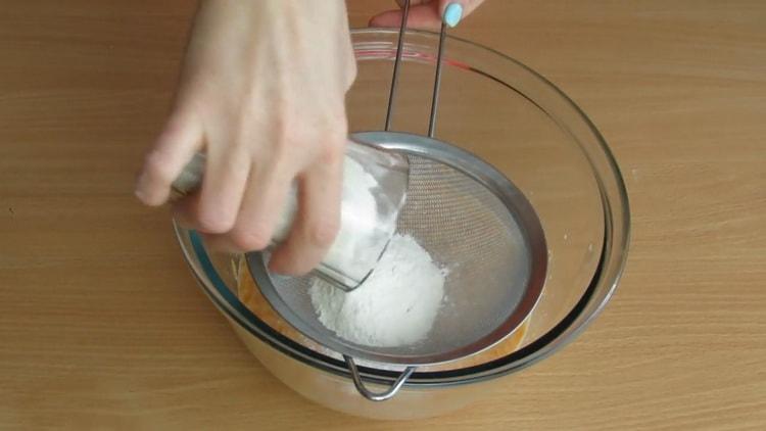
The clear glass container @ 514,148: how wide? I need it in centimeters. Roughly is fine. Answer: approximately 22cm
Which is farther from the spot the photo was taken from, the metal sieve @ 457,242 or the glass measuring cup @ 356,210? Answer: the metal sieve
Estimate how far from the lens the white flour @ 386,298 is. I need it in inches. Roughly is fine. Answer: approximately 25in
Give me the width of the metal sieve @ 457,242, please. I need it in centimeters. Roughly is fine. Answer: approximately 14cm
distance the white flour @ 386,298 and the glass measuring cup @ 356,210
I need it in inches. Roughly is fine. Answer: approximately 3in
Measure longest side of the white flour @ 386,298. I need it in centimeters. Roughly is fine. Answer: approximately 7cm
